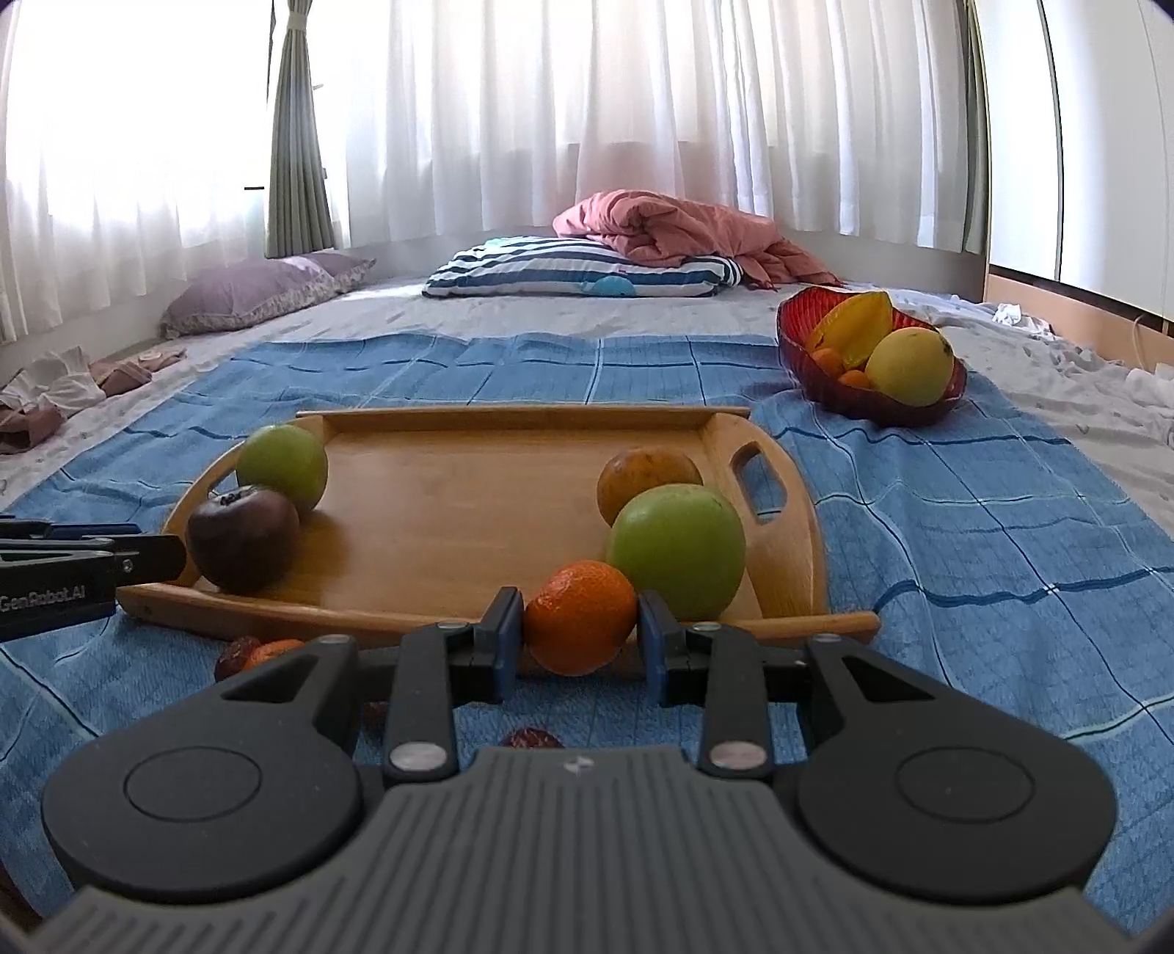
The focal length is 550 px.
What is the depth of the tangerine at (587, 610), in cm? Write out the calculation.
Real size ≈ 3.1 cm
Edges: (542, 666), (619, 572)
Size in the image = sqrt((619 - 542)^2 + (666 - 572)^2) = 122 px
Depth = focal length * real size / size in the image = 550 * 3.1 / 122 = 14.0 cm
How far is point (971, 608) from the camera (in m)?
0.222
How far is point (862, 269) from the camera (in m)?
1.518
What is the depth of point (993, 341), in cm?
77.8
